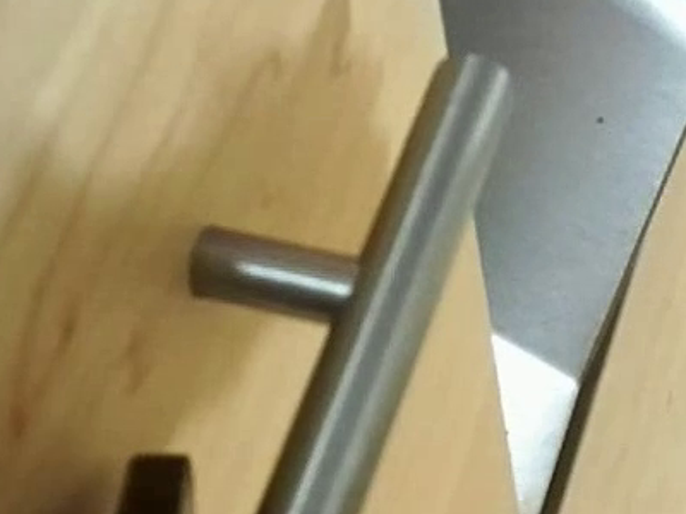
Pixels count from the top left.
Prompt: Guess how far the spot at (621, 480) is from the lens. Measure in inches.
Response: 19.7 in

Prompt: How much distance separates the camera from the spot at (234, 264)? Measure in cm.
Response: 16.0 cm

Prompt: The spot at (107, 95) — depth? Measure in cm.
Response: 13.6 cm

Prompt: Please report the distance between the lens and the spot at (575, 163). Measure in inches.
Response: 17.1 in

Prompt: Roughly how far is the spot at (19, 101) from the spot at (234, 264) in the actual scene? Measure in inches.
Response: 1.6 in

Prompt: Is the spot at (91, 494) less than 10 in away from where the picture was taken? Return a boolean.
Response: true

